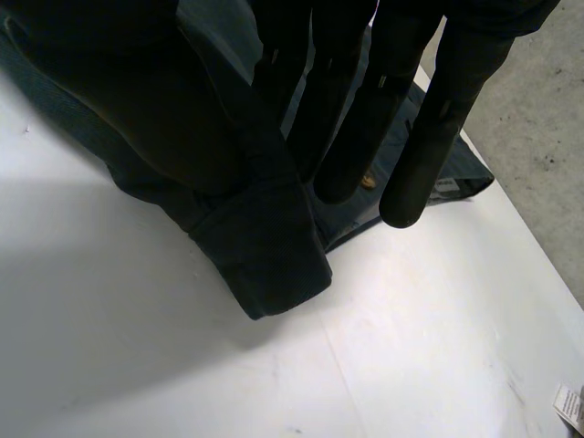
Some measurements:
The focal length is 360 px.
Note to self: check how much farther point (544,274) is from the camera than point (15,230).
a. 14.2 inches b. 20.9 inches
Answer: a
Find the distance between point (182,353) and the camera.
a. 8.4 inches b. 15.7 inches c. 2.4 inches d. 4.5 inches
Answer: d
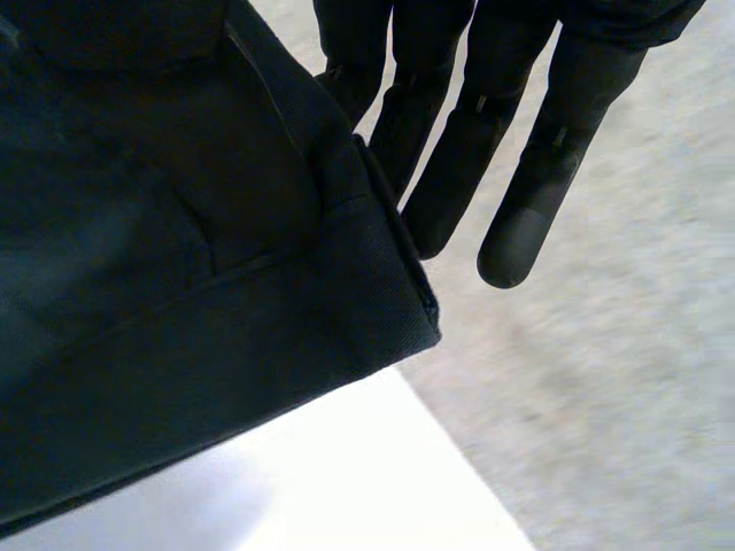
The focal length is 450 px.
Note to self: check how much farther point (443,367) is from the camera than point (353,466).
a. 7.0 inches b. 0.9 inches c. 1.8 inches d. 3.6 inches
Answer: a
Find the distance between point (631,274) and the camera.
a. 36.6 inches b. 19.2 inches
Answer: b
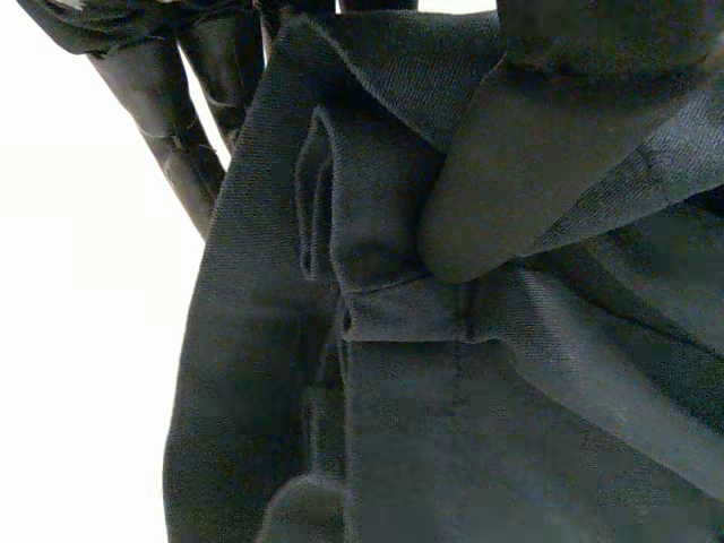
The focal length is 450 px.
Find the distance between point (69,135) and the camera.
a. 18.5 inches b. 27.4 inches
Answer: a
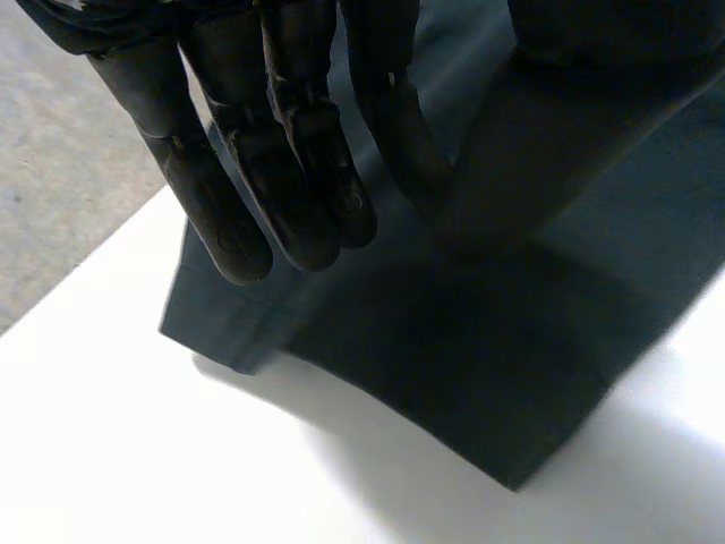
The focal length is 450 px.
Find the distance between point (78,220) and the camera.
a. 13.2 inches b. 37.4 inches c. 7.8 inches d. 22.2 inches
Answer: d
